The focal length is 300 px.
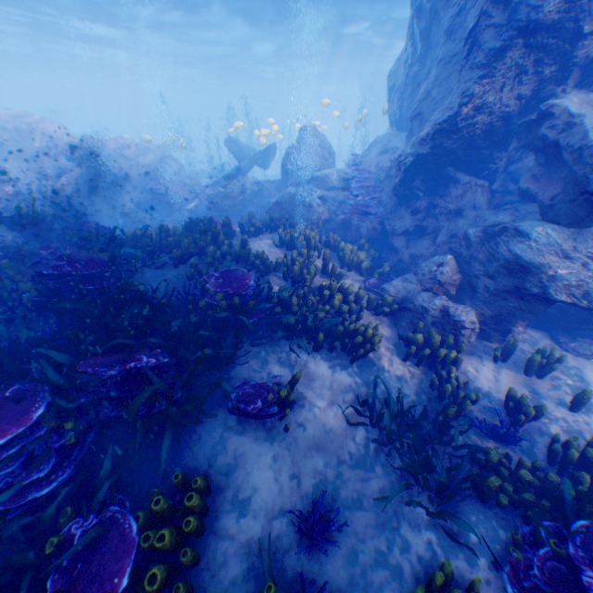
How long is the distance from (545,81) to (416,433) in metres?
7.92

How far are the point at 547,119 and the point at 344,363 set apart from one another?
6.33 meters

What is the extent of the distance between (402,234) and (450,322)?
3.92 meters

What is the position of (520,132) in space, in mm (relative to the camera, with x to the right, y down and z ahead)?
(4967, -3651, 6582)

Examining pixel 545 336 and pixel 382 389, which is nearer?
pixel 382 389

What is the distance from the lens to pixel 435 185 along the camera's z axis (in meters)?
8.84

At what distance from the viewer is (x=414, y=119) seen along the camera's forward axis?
1045 centimetres

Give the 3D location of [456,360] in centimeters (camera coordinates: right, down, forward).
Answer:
(328, 132, 609)

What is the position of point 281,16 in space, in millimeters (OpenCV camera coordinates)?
(-1184, -21698, 22953)

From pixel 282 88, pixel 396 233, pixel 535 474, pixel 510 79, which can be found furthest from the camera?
pixel 282 88

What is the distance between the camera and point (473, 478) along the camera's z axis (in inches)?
175

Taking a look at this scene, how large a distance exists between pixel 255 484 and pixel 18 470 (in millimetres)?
2937

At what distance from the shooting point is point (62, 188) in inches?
569

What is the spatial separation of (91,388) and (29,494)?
1.29 metres

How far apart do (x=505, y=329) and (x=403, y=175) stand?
509 centimetres

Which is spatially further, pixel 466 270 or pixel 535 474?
pixel 466 270

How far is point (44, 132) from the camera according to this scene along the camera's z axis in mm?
16875

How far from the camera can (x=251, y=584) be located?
3.40 metres

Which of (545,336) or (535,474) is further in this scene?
(545,336)

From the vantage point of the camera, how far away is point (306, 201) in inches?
436

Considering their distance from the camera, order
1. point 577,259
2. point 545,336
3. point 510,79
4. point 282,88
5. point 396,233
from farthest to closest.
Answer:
1. point 282,88
2. point 396,233
3. point 545,336
4. point 510,79
5. point 577,259

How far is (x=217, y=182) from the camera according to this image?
55.5ft

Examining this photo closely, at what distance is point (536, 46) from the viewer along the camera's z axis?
603 cm
